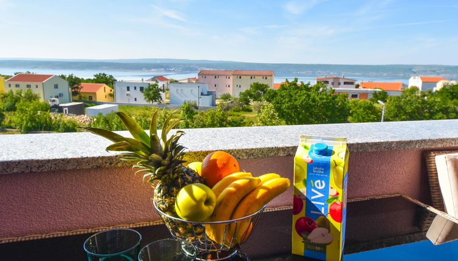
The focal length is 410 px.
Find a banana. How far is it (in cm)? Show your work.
Location: (228, 207)
Edges: (210, 238), (246, 176)
Size in pixels = sqrt((246 - 210)^2 + (238 - 176)^2) = 72 px
True size: about 13.6 cm
Distance = focal length * true size / size in pixels = 410 * 13.6 / 72 = 77.4 cm
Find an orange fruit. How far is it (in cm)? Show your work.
Location: (218, 167)
Edges: (201, 176), (234, 158)
Size in pixels = sqrt((234 - 201)^2 + (176 - 158)^2) = 38 px
True size: about 8.0 cm
Distance = focal length * true size / size in pixels = 410 * 8.0 / 38 = 86.3 cm
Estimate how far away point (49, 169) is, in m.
0.951
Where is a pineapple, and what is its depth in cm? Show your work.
Location: (157, 163)
Edges: (123, 112), (200, 233)
Size in pixels = sqrt((200 - 123)^2 + (233 - 112)^2) = 143 px
True size: about 27.8 cm
Distance = focal length * true size / size in pixels = 410 * 27.8 / 143 = 79.7 cm
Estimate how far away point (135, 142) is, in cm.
77.1
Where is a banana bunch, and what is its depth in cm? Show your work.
Location: (241, 204)
Edges: (209, 238), (270, 173)
Size in pixels = sqrt((270 - 209)^2 + (238 - 173)^2) = 89 px
True size: about 17.4 cm
Distance = focal length * true size / size in pixels = 410 * 17.4 / 89 = 80.2 cm
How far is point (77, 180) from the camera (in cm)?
101.4
